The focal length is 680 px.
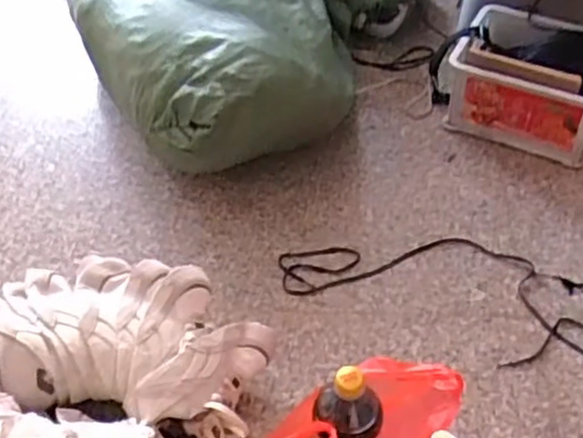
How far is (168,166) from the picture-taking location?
4.073 ft

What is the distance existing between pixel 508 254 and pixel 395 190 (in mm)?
236

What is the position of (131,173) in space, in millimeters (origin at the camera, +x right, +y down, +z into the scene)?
(-297, -85, 1274)

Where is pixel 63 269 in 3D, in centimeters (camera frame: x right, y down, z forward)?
(-36.8, 8.1, 111.6)

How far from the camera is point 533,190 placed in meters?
1.226

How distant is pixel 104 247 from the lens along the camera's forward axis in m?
1.158

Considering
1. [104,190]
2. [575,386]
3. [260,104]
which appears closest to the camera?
[575,386]

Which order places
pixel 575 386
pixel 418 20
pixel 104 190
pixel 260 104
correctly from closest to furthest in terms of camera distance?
pixel 575 386 < pixel 260 104 < pixel 104 190 < pixel 418 20

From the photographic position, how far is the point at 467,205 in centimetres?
120.0

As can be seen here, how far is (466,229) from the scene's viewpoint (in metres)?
1.163

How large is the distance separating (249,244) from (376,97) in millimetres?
459

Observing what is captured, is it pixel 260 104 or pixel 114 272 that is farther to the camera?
pixel 260 104

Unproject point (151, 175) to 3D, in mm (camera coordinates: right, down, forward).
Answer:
(-256, -80, 1257)

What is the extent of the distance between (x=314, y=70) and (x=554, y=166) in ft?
1.601

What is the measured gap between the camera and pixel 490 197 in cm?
120.9

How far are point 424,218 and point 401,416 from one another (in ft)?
1.442

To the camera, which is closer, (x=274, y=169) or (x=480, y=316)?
(x=480, y=316)

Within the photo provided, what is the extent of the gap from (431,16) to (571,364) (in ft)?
3.247

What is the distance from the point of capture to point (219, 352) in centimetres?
88.3

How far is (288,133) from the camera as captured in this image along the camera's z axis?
1.201m

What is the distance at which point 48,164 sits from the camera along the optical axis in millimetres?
1304

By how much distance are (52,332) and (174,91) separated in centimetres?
42.9

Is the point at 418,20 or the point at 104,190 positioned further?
the point at 418,20
